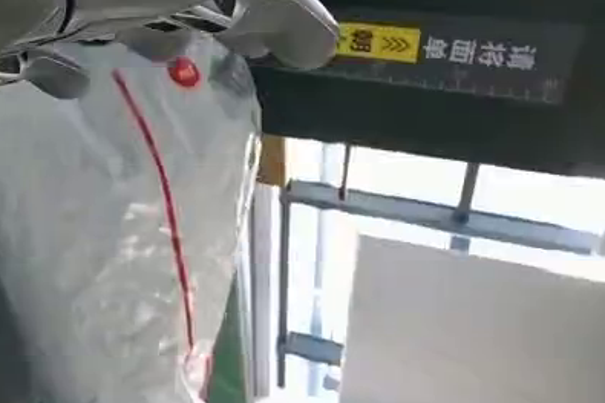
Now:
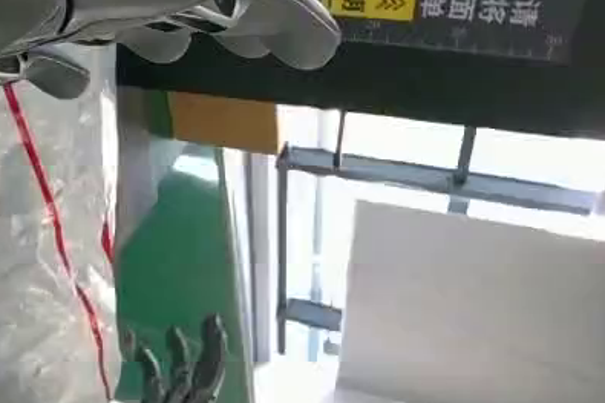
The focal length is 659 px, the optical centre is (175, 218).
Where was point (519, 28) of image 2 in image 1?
[517, 71]
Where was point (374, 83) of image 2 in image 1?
[380, 120]
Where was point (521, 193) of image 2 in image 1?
[522, 232]
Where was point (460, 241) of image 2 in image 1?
[461, 278]
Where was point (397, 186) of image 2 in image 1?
[400, 222]
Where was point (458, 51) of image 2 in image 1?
[459, 91]
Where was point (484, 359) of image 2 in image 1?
[485, 398]
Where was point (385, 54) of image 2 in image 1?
[390, 92]
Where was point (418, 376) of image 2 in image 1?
out of view
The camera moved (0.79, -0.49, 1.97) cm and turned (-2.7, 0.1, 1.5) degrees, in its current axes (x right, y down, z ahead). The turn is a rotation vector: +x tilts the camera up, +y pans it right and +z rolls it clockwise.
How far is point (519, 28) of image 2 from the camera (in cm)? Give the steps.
Match in image 1: (517, 71)
Lens distortion: small
Without the rotation = (517, 71) rotated by (2.7, -0.1, -1.5) degrees = (515, 29)
Disparity in x = 515 - 519 = -4 px, too small to triangulate
Estimated depth ~ 36.9 cm
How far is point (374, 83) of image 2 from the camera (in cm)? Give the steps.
Match in image 1: (380, 120)
Lens distortion: small
Without the rotation = (380, 120) rotated by (2.7, -0.1, -1.5) degrees = (377, 83)
Disparity in x = 377 - 374 = 3 px, too small to triangulate
Estimated depth ~ 42.5 cm
